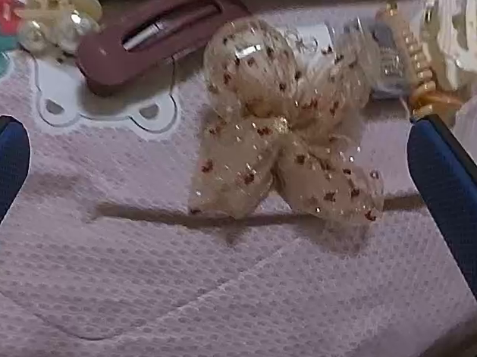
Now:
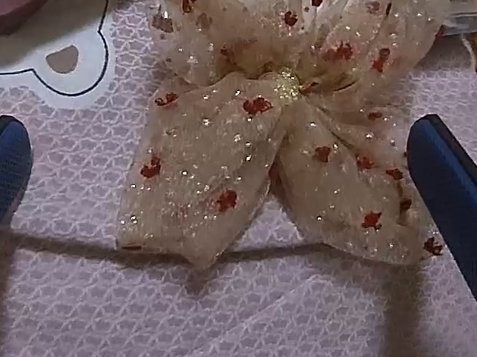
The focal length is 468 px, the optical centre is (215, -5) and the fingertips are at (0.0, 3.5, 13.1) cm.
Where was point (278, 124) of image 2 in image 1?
[276, 142]
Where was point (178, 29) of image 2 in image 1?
[221, 93]
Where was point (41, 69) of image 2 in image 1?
[136, 116]
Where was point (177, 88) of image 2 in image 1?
[220, 124]
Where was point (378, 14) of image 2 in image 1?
[334, 83]
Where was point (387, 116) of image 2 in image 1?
[340, 140]
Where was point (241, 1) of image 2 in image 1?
[255, 77]
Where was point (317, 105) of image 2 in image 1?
[298, 135]
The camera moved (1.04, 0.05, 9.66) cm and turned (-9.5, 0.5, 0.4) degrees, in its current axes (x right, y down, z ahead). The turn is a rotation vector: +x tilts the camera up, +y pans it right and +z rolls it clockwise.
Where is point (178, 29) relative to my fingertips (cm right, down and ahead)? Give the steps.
Same point in image 1: (221, 93)
Lens distortion: small
Without the rotation = (221, 93) rotated by (9.5, -0.5, -0.4) degrees = (217, 14)
Disparity in x = 217 − 178 = 39 px
Pixels from centre = 217 − 215 = 2 px
Depth = (focal length × move right − pixels from centre × move ahead) ÷ disparity = (468 × 1.04 − 2 × 9.66) ÷ 39 = (486.72 − 19.32) ÷ 39 = 467.4 ÷ 39 = 12.0 cm
Right of the camera = (x − centre x) × depth ÷ focal length = (178 − 215) × 12.0 ÷ 468 = -0.9 cm
Down from the camera = (y − centre y) × depth ÷ focal length = (29 − (-5)) × 12.0 ÷ 468 = 0.9 cm
Offset = (right, down, depth) − fingertips = (-0.9, 0.9, 12.0) − (0.0, 3.5, 13.1) = (-0.9, -2.6, -1.1) cm
Between the fingers? no
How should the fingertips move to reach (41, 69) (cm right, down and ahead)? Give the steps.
Same point in image 1: (136, 116)
Lens distortion: noticeable, but triangulation still works here
Without the rotation = (136, 116) rotated by (9.5, -0.5, -0.4) degrees = (135, 37)
Disparity in x = 135 − 41 = 94 px
Pixels from centre = 135 − 215 = -80 px
Depth = (focal length × move right − pixels from centre × move ahead) ÷ disparity = (468 × 1.04 − (-80) × 9.66) ÷ 94 = (486.72 − (-772.8)) ÷ 94 = 1259.52 ÷ 94 = 13.4 cm
Right of the camera ≈ -5.3 cm
Down from the camera ≈ 2.2 cm
Offset = (right, down, depth) − fingertips = (-5.3, 2.2, 13.4) − (0.0, 3.5, 13.1) = (-5.3, -1.3, 0.3) cm
Between the fingers? no
